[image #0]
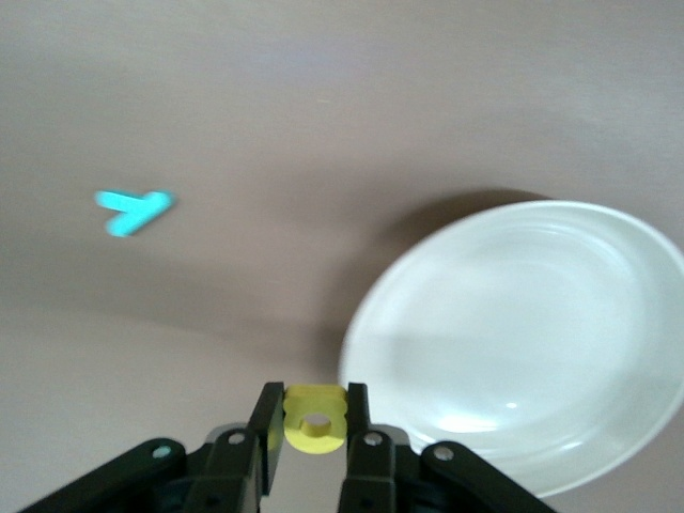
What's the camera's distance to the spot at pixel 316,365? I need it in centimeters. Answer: 25 cm.
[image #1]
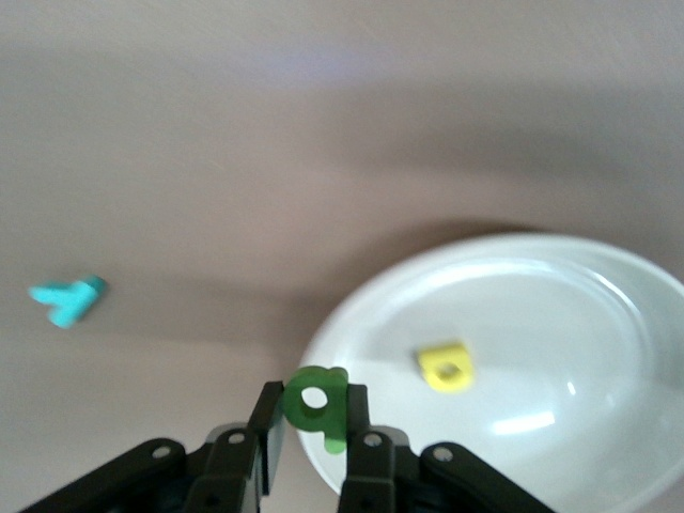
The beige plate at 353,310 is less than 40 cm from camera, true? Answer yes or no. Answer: Yes.
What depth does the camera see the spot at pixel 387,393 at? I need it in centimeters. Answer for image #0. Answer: 25 cm.
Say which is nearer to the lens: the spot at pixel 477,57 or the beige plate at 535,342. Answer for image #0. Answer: The spot at pixel 477,57.
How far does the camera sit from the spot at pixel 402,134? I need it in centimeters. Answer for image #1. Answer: 17 cm.
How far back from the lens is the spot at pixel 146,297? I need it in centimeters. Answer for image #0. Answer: 23 cm.
